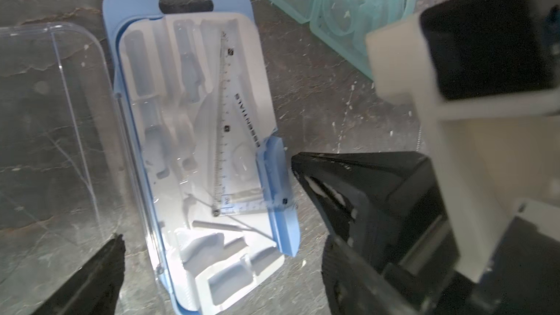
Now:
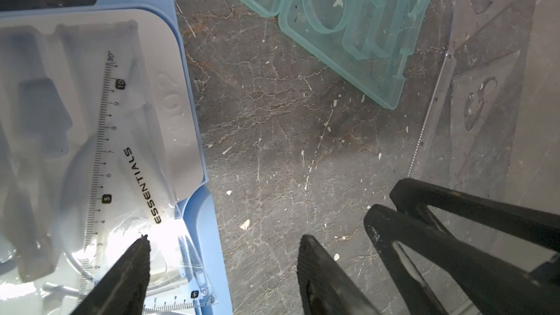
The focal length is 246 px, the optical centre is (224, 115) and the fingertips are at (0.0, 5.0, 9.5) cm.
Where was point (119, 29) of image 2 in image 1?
[229, 24]
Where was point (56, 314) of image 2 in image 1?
[191, 212]
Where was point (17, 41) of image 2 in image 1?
[180, 30]
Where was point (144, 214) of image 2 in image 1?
[247, 141]
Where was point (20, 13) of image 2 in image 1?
[183, 14]
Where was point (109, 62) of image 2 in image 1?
[224, 39]
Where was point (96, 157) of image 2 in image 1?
[219, 100]
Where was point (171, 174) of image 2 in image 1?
[258, 119]
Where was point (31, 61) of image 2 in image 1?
[187, 41]
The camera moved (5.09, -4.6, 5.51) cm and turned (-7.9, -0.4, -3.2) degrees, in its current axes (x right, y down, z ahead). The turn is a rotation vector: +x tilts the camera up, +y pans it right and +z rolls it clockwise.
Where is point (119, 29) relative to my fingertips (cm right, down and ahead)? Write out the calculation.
Same point in image 1: (229, 24)
Lens distortion: small
Corrected for the turn = (229, 24) rotated by (7.9, 0.4, 3.2) degrees = (237, -16)
Parallax in x = 237 - 119 = 118 px
Pixels from centre = 237 - 224 = 13 px
Depth = (focal length * move right - pixels from centre * move ahead) / parallax = (246 * 5.09 - 13 * 5.51) / 118 = (1252.14 - 71.63) / 118 = 1180.51 / 118 = 10.0 cm
Right of the camera ≈ -4.2 cm
Down from the camera ≈ -3.2 cm
Offset = (right, down, depth) - fingertips = (-4.2, -3.2, 10.0) - (0.0, 5.0, 9.5) = (-4.2, -8.2, 0.5) cm
Would the fingertips close on that exact spot? no
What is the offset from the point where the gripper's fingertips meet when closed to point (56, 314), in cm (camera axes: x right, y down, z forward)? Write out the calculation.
Same point in image 1: (191, 212)
Lens distortion: small
Corrected for the turn = (191, 212) rotated by (7.9, 0.4, 3.2) degrees = (190, 173)
Parallax in y = 173 - 314 = -141 px
Pixels from centre = 173 - 115 = 58 px
Depth = (focal length * move down - pixels from centre * move ahead) / parallax = (246 * (-4.6) - 58 * 5.51) / (-141) = (-1131.6 - 319.58) / (-141) = -1451.18 / (-141) = 10.3 cm
Right of the camera ≈ -7.0 cm
Down from the camera ≈ 7.8 cm
Offset = (right, down, depth) - fingertips = (-7.0, 7.8, 10.3) - (0.0, 5.0, 9.5) = (-7.0, 2.8, 0.8) cm
Would the fingertips close on that exact spot? no
